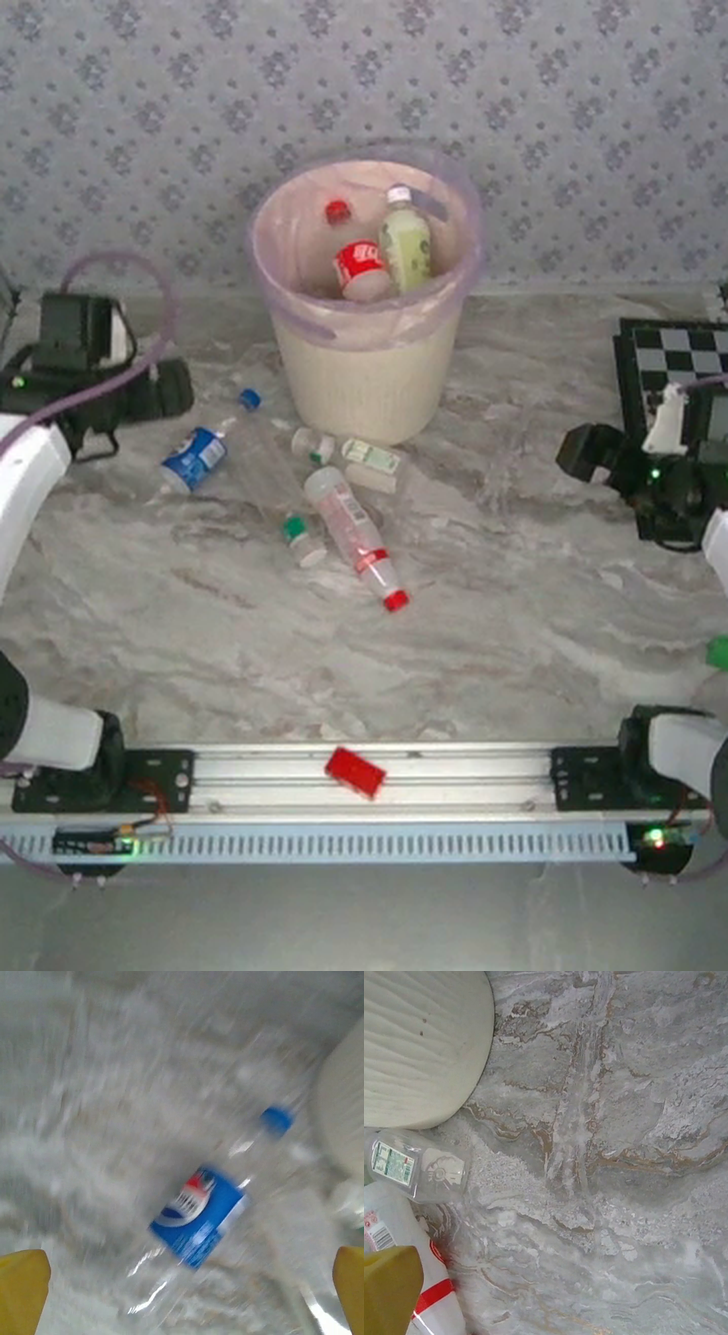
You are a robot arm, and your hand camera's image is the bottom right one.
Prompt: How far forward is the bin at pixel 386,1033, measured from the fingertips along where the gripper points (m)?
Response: Around 0.201 m forward.

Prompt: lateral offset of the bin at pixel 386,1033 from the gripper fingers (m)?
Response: 0.154 m to the left, approximately.

